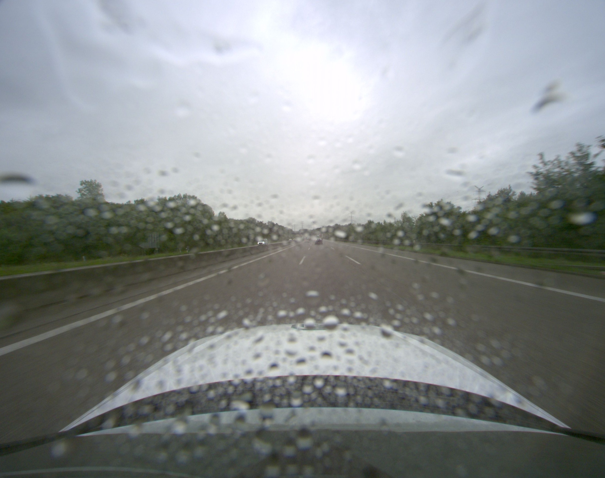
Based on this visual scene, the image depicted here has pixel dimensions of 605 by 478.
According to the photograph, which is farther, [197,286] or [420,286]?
[197,286]

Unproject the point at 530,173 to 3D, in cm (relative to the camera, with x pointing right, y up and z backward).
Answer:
(1404, 399, -1418)

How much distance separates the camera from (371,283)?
7444mm

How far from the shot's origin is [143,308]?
522 centimetres

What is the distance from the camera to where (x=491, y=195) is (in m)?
71.8

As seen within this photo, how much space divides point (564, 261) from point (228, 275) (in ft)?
51.7

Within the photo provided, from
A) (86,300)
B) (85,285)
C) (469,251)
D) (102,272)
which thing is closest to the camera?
(86,300)

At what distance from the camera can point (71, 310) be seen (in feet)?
16.8

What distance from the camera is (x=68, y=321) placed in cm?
437

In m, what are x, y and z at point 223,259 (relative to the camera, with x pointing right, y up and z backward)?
(-6.06, -1.54, -16.43)

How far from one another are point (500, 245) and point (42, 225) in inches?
2521

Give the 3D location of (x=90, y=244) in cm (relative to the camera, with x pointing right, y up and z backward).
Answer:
(-3897, -121, -4081)

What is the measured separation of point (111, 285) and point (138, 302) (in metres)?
2.71

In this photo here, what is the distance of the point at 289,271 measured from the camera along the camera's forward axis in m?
10.7

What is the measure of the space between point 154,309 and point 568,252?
1770 cm

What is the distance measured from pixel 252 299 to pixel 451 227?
2692 centimetres

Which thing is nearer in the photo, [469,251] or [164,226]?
[469,251]

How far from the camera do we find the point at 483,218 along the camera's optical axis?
21.4 m

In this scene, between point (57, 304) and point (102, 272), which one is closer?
point (57, 304)

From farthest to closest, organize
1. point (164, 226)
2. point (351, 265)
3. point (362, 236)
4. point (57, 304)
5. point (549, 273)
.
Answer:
1. point (362, 236)
2. point (164, 226)
3. point (351, 265)
4. point (549, 273)
5. point (57, 304)

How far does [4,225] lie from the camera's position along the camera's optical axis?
3986 centimetres

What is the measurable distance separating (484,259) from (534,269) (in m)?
3.59

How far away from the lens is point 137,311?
16.3 feet
